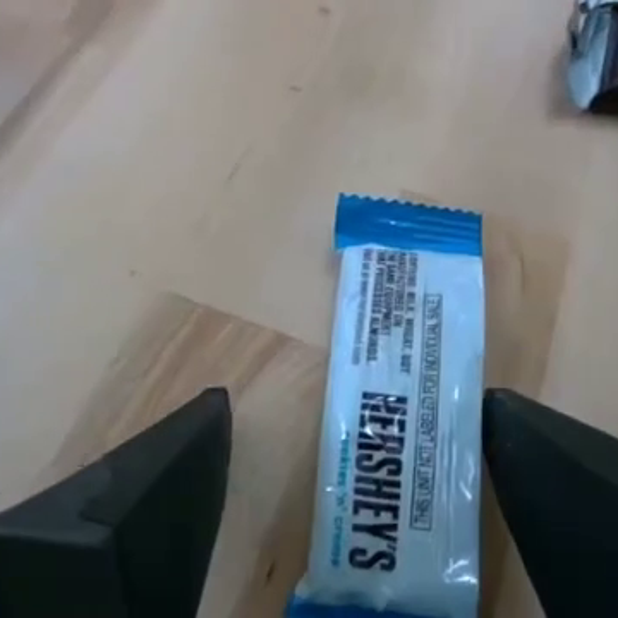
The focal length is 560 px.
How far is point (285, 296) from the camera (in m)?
0.125
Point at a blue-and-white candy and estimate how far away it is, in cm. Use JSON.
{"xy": [404, 412], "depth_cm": 10.6}
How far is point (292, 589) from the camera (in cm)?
10.0
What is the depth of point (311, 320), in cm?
12.3
